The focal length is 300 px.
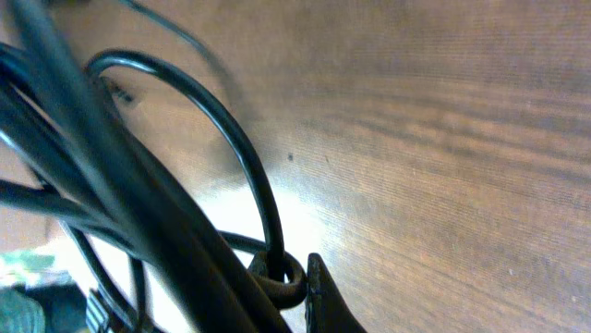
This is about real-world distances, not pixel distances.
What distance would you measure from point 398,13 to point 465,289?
0.545 feet

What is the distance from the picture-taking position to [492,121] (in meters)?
0.15

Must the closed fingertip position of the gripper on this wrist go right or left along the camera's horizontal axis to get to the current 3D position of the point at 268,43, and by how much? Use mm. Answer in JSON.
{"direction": "left", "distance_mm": 21}

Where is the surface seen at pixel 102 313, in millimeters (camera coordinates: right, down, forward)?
(-288, 223, 448)

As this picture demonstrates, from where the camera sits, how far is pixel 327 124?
0.22 metres

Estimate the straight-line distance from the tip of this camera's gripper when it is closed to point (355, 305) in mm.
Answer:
134

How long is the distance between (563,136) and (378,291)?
0.13 m

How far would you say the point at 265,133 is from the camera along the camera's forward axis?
0.26 m

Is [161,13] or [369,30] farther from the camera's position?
[161,13]

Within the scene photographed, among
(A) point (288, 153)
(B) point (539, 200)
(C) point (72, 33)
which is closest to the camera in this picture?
(B) point (539, 200)

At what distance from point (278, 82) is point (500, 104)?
6.10 inches

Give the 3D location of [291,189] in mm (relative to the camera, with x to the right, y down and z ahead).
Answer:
(-1, 19, 239)

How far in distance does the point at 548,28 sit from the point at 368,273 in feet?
0.54

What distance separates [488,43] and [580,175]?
7.7 centimetres

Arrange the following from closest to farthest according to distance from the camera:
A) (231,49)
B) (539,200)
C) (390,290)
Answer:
(539,200), (390,290), (231,49)

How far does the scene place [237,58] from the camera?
27.6 cm

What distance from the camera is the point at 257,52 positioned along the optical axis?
0.854ft

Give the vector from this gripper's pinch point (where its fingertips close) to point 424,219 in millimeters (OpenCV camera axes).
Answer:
(78, -3, 83)

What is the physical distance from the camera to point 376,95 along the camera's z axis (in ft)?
0.64

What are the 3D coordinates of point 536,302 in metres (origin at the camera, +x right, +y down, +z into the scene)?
(0.119, 0.067, 0.146)

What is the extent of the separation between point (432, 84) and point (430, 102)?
10 millimetres

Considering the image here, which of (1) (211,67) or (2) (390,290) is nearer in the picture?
(2) (390,290)

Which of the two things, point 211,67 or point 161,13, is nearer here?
point 211,67

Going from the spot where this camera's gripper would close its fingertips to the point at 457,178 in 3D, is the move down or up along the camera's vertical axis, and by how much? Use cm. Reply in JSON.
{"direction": "up", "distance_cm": 2.7}

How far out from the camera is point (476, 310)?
16.1 cm

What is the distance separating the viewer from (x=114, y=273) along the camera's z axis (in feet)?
1.49

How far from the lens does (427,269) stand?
17.7 centimetres
